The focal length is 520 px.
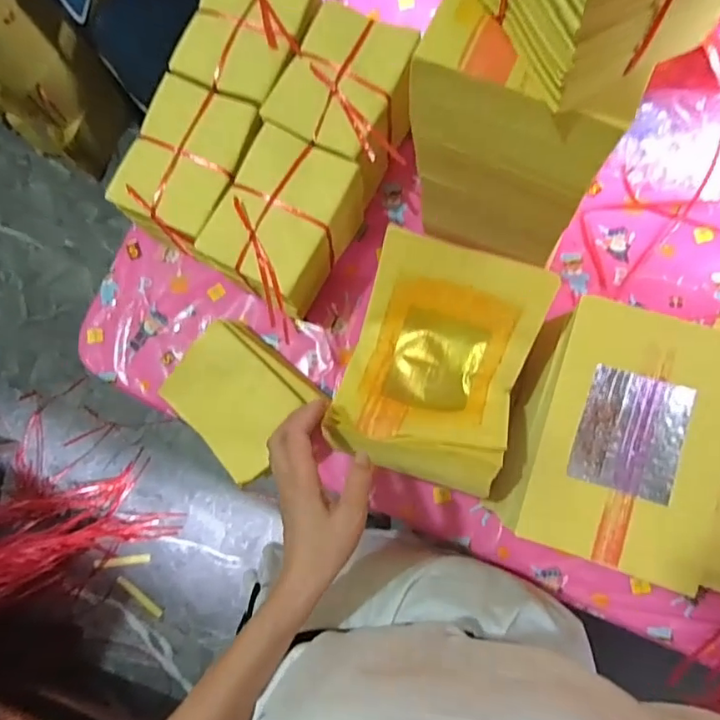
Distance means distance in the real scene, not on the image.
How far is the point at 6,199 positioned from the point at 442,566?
1.641 metres

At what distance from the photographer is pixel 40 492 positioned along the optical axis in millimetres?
1358

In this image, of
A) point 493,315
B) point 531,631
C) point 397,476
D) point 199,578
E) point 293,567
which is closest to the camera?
point 293,567

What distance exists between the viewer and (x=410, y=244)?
49.2cm

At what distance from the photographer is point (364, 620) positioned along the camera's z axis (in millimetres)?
437

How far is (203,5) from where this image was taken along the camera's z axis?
0.607 meters

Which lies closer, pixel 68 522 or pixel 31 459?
pixel 68 522

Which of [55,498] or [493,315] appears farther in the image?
[55,498]

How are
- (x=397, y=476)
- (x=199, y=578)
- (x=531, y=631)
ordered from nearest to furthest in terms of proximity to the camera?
(x=531, y=631) → (x=397, y=476) → (x=199, y=578)

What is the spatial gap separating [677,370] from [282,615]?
1.293 ft

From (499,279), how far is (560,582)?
36.6 centimetres

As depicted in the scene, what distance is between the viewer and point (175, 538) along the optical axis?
1364 millimetres

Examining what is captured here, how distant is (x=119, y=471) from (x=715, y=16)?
1463 mm

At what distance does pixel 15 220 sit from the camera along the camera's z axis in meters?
1.515

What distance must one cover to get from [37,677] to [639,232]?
1685 millimetres

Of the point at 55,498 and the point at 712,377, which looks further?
the point at 55,498

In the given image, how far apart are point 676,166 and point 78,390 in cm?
142.9

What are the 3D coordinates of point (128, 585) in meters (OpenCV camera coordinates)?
(-0.613, 0.603, 1.343)

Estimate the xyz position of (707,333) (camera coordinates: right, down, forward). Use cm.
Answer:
(31.0, -2.1, 47.1)

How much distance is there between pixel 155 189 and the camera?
1.934 ft

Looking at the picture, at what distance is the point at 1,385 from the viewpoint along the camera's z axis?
1.445 m

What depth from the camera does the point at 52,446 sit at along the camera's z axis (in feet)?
4.656

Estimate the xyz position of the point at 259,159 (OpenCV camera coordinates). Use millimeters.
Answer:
(-110, -215, 587)
